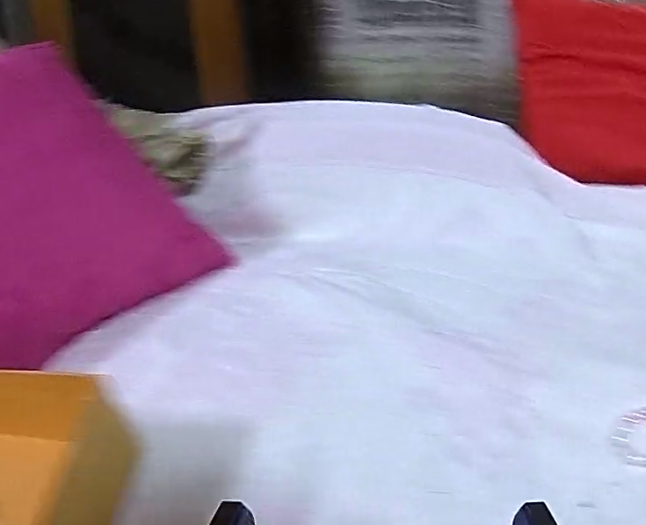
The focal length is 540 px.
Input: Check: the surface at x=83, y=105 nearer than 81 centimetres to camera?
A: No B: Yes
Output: B
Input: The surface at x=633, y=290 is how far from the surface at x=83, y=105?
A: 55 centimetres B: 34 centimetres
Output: A
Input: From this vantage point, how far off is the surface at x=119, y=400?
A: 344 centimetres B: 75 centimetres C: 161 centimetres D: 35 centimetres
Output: D
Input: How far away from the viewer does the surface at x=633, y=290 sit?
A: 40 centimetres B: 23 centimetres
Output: A
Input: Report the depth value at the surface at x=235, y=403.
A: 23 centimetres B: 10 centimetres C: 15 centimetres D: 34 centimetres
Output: D
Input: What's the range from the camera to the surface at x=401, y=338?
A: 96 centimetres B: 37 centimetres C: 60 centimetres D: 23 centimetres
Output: B
